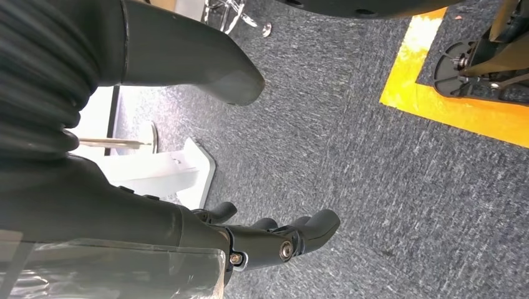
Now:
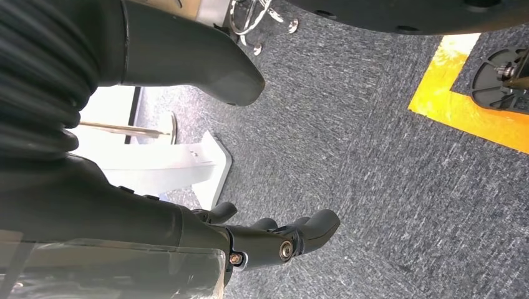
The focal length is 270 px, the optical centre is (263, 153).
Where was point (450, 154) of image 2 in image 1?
[420, 142]
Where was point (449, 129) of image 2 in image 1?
[417, 118]
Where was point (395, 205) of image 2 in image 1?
[375, 194]
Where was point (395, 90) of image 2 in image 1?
[366, 85]
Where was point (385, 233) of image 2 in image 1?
[367, 222]
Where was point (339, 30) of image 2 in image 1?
[310, 32]
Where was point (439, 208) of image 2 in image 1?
[414, 193]
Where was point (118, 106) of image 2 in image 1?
[96, 120]
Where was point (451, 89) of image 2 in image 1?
[417, 81]
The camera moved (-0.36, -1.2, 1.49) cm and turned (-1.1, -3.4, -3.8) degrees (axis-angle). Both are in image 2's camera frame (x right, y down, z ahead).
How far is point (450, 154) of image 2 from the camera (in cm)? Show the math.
In image 1: (420, 142)
Lens distortion: small
Without the rotation = (420, 142) rotated by (1.1, 3.4, 3.8) degrees = (443, 148)
Parallax in x = 443 − 450 = -7 px, too small to triangulate
Depth ≈ 47.4 cm
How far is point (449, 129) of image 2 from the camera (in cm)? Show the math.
In image 1: (417, 118)
Lens distortion: small
Without the rotation = (417, 118) rotated by (1.1, 3.4, 3.8) degrees = (442, 123)
Parallax in x = 442 − 449 = -7 px, too small to triangulate
Depth ≈ 47.9 cm
